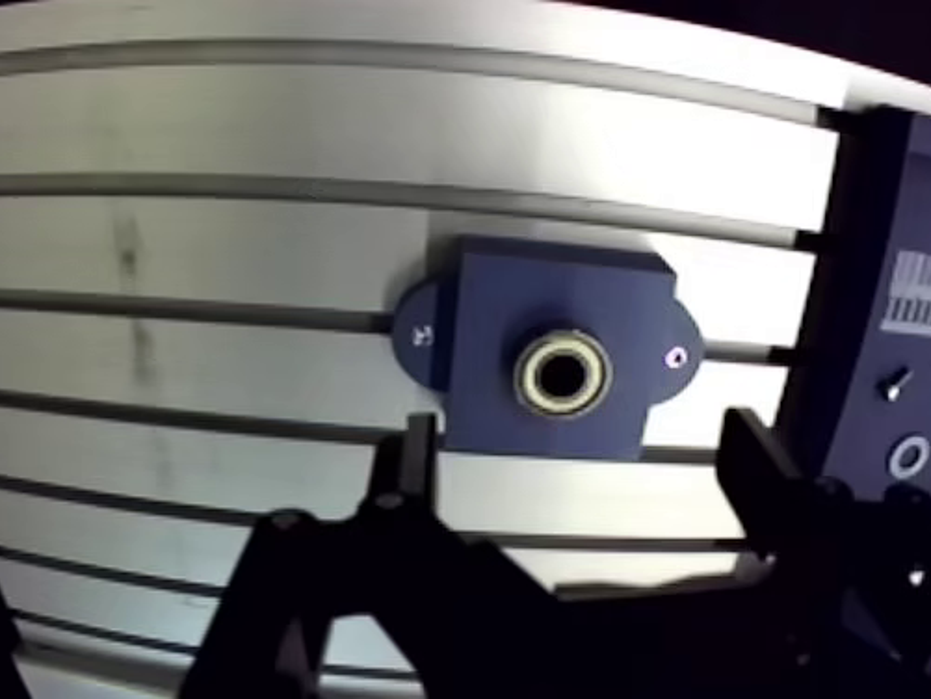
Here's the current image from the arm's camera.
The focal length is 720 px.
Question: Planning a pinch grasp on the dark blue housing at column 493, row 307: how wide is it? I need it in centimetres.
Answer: About 7.9 centimetres.

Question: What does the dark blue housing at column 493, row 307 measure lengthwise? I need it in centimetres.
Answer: About 11.7 centimetres.

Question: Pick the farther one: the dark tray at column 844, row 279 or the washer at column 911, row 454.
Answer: The washer.

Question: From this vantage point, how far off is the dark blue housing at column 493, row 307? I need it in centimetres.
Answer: About 23.9 centimetres.

